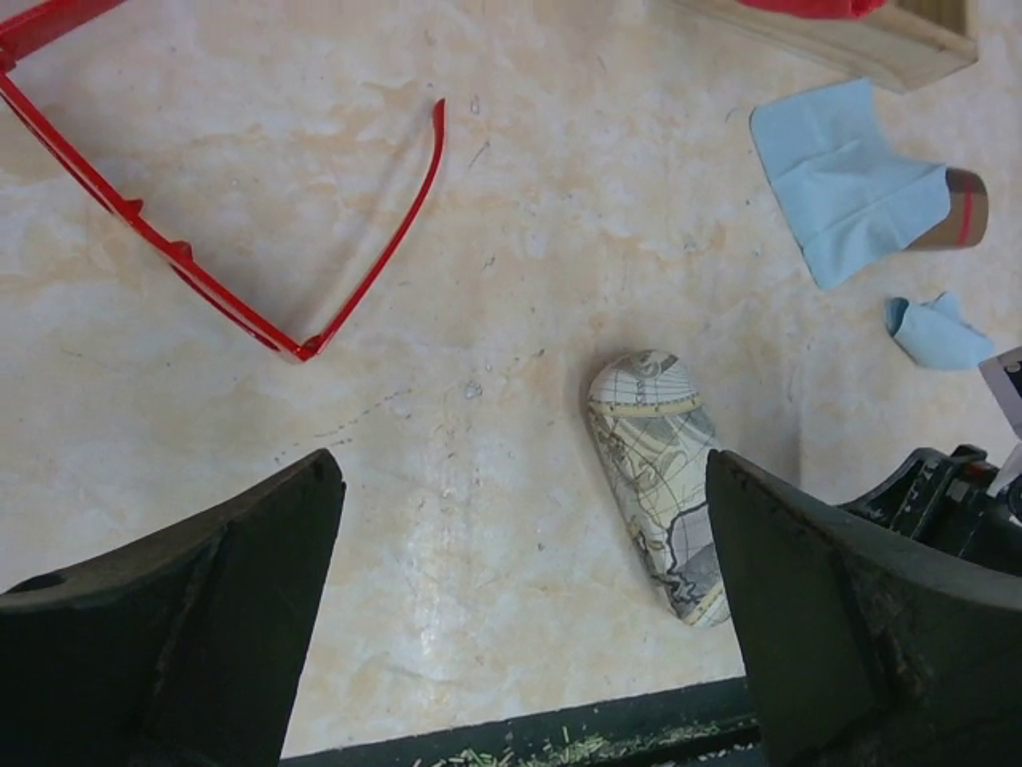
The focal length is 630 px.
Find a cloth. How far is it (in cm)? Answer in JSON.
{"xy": [856, 200], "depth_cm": 43.0}
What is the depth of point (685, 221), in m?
0.383
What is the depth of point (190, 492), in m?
0.251
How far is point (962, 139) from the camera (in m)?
0.540
